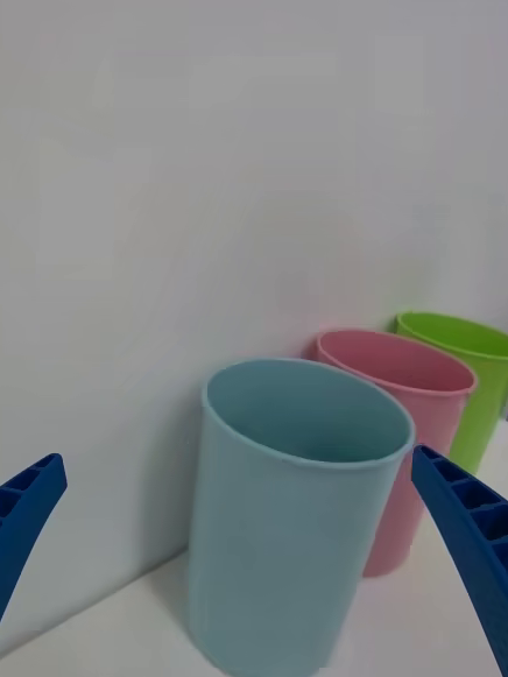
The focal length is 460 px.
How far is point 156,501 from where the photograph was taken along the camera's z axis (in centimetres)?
42.5

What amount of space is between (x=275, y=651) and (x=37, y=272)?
1.083 ft

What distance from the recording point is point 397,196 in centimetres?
52.5

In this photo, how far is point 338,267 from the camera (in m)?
0.49

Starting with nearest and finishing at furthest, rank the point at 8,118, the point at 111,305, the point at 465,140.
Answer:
the point at 8,118, the point at 111,305, the point at 465,140

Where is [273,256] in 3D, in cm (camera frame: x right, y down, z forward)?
(1.7, -7.5, 42.0)

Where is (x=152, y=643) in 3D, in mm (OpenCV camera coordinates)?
(-88, 262, 390)

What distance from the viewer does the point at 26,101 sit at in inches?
9.70

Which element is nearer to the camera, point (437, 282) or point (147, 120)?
point (147, 120)

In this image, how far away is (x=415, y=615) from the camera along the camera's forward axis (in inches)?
17.93

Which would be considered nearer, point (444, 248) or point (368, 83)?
point (368, 83)

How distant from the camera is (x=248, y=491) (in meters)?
0.30

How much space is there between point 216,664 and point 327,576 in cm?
13.4

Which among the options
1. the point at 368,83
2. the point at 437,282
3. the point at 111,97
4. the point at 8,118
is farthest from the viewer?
the point at 437,282

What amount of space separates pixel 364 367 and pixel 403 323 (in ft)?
0.42

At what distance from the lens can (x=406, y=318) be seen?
25.18 inches

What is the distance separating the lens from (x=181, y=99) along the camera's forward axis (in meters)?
0.31

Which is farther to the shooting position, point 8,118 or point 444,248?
point 444,248

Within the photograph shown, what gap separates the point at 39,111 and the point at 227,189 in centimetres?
14.7

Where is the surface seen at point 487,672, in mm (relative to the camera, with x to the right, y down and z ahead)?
(208, 297, 412)

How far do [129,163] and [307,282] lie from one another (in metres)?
0.22

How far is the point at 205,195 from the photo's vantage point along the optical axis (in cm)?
34.7

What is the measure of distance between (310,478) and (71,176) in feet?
0.79
